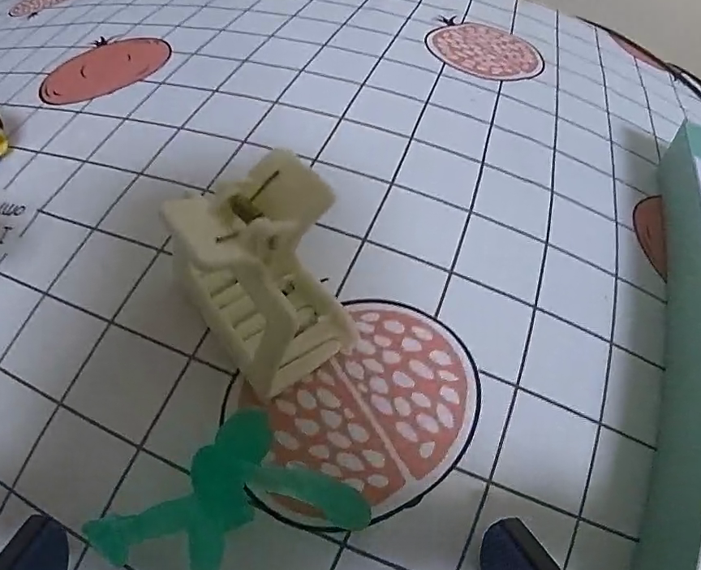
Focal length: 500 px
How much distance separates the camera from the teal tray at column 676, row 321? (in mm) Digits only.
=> 146
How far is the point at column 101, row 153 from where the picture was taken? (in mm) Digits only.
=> 181
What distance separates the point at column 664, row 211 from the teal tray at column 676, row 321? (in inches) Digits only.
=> 2.5
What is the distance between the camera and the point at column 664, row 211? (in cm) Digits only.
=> 18.5
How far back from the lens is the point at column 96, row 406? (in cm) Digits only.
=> 12.2
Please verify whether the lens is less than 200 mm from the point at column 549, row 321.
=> yes
